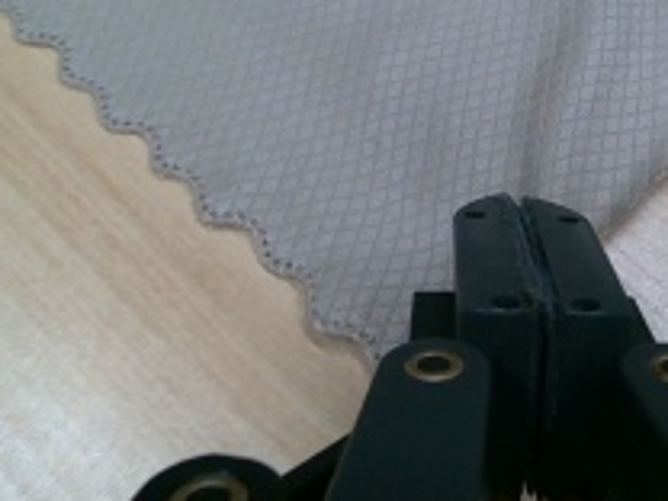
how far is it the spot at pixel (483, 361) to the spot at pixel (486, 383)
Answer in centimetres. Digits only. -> 0.4
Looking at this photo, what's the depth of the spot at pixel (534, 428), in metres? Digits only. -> 0.078
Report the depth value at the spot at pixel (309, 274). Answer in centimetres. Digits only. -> 11.8
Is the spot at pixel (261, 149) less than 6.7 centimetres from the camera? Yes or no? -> no
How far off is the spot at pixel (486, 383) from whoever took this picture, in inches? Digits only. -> 2.6
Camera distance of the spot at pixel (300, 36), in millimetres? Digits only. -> 138
